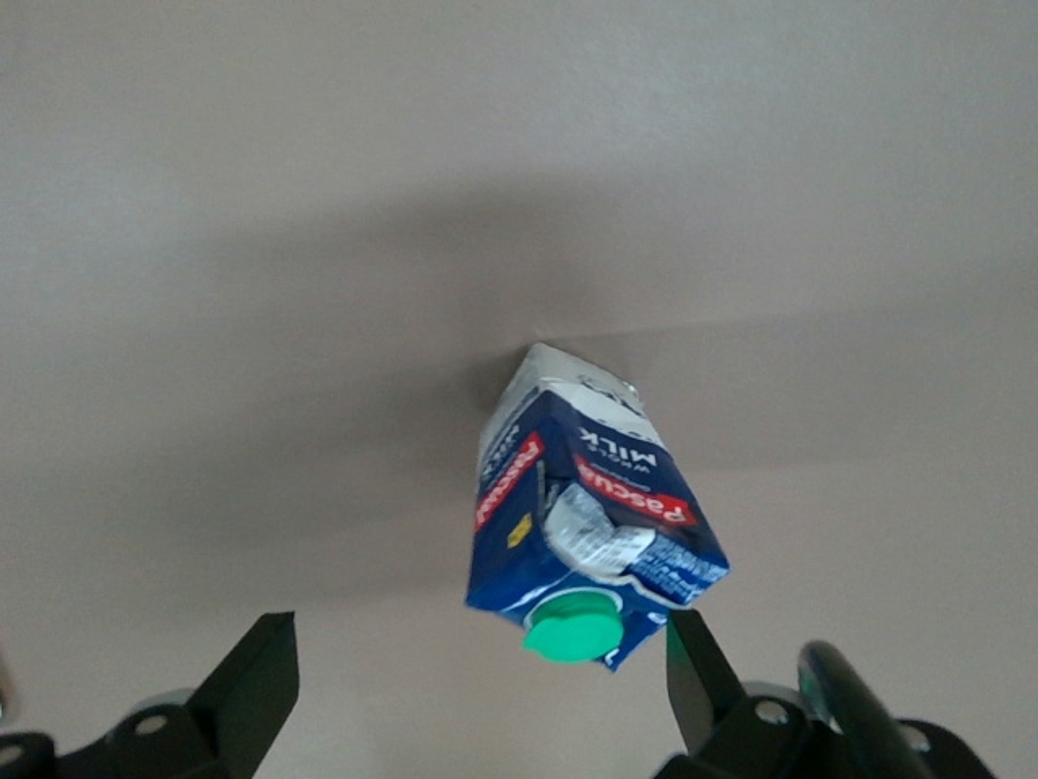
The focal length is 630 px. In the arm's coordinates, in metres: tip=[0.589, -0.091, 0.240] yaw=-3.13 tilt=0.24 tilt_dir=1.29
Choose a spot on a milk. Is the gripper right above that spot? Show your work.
Milk: at (581, 507)
Going straight down, the gripper lands at: (514, 437)
Gap right in the image ≈ 0.027 m
Gap up in the image ≈ 0.009 m, after correcting for the viewing angle (in raw pixels, the point is below the landing spot)
Image right, in the arm's axes = (cos(yaw), sin(yaw)) = (cos(-3.13), sin(-3.13)) = (-1.000, -0.012)
Image up, in the arm's axes = (-sin(yaw), cos(yaw)) = (0.012, -1.000)
Move = gap right · image right + gap up · image up = 0.027 · (-1.000, -0.012) + 0.009 · (0.012, -1.000) = (-0.027, -0.009) m
Target = tip + move = (0.589, -0.091) + (-0.027, -0.009) = (0.562, -0.100) m
Length of the move = √((-0.027)² + (-0.009)²) = 0.028 m
Lined up (within 0.02 m)? 0.028 ≥ 0.02, so no
